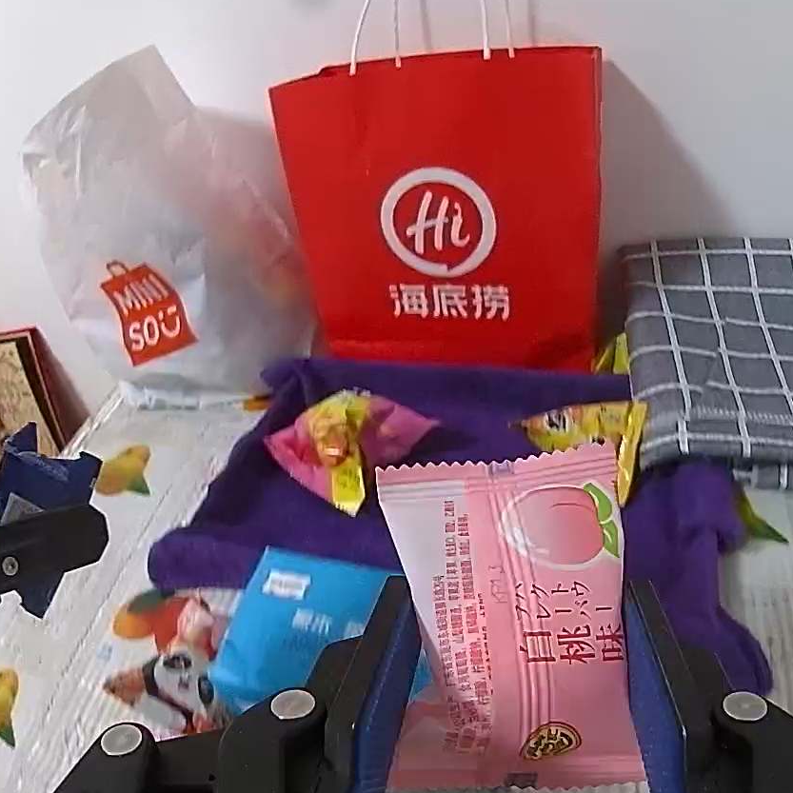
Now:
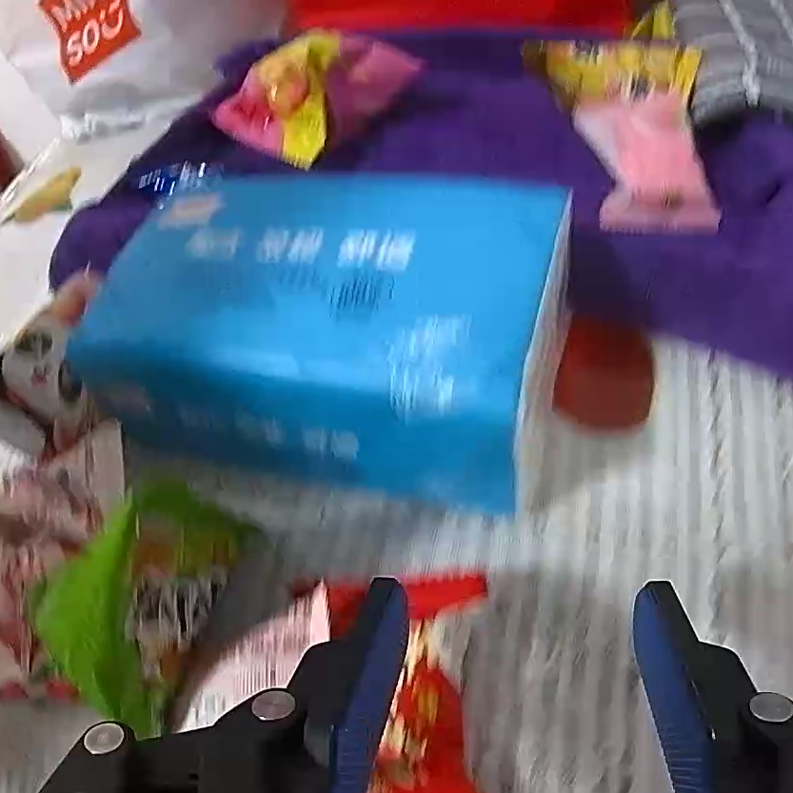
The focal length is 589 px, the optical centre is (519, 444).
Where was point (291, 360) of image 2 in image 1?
hidden
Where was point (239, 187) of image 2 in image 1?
[319, 569]
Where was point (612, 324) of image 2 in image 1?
hidden
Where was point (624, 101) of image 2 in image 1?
[586, 452]
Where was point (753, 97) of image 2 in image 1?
[684, 449]
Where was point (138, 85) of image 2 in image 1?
[194, 379]
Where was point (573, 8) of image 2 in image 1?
[549, 350]
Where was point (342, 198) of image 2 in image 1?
hidden
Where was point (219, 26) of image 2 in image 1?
[262, 339]
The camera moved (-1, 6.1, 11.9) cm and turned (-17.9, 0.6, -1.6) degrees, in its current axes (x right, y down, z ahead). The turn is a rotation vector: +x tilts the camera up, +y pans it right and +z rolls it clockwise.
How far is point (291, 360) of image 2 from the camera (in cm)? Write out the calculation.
Same point in image 1: hidden, so can't triangulate
Estimated depth ~ 13.8 cm
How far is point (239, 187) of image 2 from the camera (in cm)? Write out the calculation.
Same point in image 1: (319, 569)
Lens distortion: too large to triangulate
Estimated depth ~ 17.6 cm
